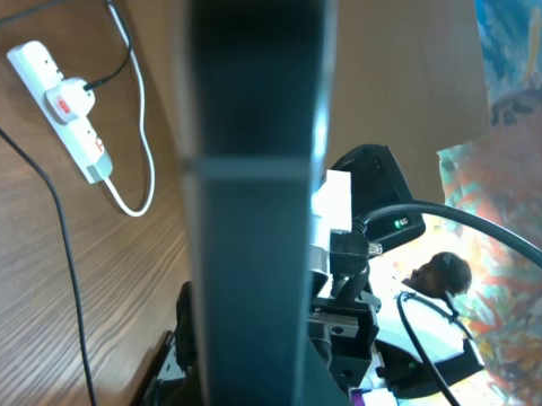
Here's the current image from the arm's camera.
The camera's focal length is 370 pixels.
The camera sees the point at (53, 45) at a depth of 54.8 centimetres.
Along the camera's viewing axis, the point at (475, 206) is 257.5 centimetres out.
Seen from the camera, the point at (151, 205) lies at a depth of 73.7 centimetres.
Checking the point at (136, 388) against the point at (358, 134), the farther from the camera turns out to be the point at (358, 134).
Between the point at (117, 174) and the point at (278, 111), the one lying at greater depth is the point at (117, 174).
